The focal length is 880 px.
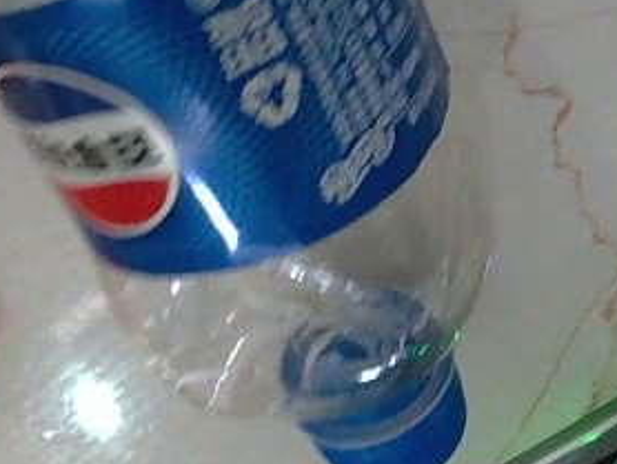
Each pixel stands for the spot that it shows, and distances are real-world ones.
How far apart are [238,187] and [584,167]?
0.302 ft

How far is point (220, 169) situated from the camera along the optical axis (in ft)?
0.329

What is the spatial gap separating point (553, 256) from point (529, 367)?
3.1 centimetres

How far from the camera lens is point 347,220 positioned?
0.356 ft

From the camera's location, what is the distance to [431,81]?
0.112 metres

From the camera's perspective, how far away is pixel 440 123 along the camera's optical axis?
115mm

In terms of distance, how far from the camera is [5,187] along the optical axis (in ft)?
0.544

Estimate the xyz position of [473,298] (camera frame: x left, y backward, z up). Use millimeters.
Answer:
(-34, -186, -13)

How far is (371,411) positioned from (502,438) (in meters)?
0.084

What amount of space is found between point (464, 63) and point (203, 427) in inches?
4.11

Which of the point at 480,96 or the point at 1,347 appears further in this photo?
the point at 1,347

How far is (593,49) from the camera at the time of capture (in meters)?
0.155

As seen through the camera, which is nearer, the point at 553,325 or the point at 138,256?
the point at 138,256

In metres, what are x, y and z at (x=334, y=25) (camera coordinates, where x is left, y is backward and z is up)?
(-0.003, -0.097, 0.023)

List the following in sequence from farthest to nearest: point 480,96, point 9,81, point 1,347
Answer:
point 1,347 → point 480,96 → point 9,81

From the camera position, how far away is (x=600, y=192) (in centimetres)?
17.3

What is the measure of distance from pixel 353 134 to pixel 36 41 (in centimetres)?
3.8

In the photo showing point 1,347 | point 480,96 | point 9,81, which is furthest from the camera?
point 1,347

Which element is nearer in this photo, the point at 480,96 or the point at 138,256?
the point at 138,256

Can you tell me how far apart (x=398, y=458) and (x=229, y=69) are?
0.285 feet

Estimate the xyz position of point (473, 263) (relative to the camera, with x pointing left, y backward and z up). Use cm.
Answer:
(-3.3, -18.0, -0.6)

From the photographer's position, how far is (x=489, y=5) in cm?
14.9

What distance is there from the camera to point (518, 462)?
219mm
